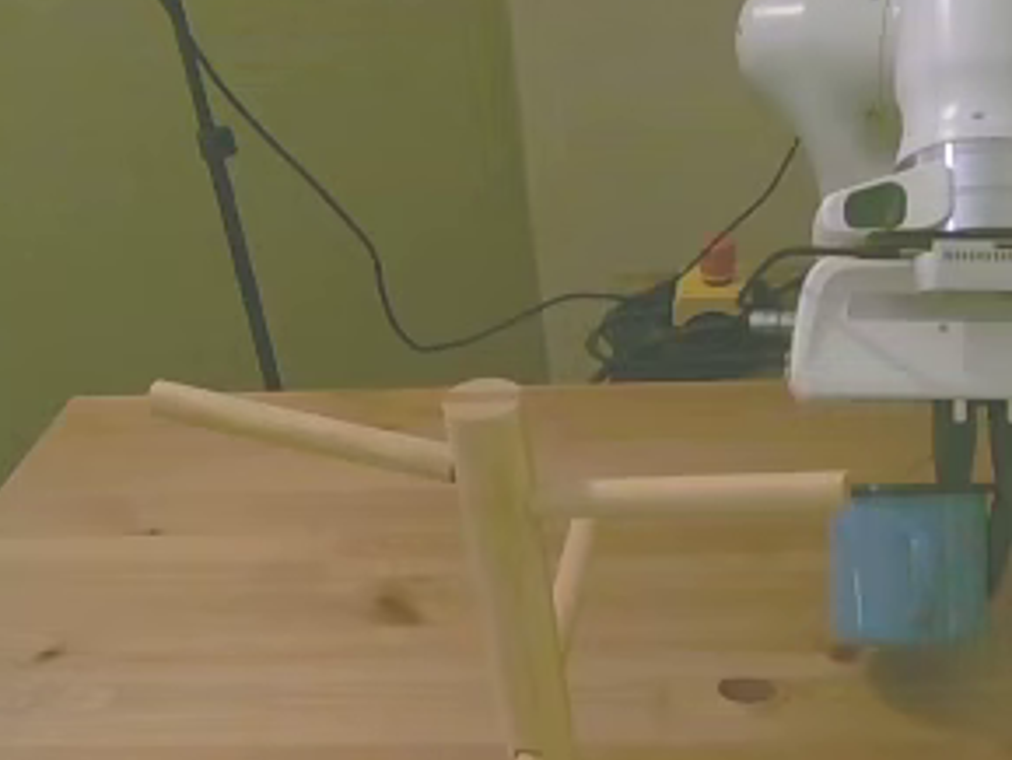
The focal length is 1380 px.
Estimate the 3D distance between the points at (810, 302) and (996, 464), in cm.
12.3
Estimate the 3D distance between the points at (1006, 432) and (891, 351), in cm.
7.1
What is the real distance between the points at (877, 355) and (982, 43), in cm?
16.2
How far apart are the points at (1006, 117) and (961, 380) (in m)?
0.131
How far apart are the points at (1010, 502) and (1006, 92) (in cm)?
20.3
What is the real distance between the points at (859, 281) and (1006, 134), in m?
0.101
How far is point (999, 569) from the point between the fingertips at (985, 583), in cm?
1.4
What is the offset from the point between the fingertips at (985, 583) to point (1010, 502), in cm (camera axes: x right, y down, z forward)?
1.1, -4.1, -0.6
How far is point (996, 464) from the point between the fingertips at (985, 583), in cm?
6.0
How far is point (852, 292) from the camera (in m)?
0.697
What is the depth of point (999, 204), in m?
0.672
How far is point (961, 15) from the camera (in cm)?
68.7
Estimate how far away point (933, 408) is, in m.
0.701
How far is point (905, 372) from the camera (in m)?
0.688
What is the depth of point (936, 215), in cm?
67.7
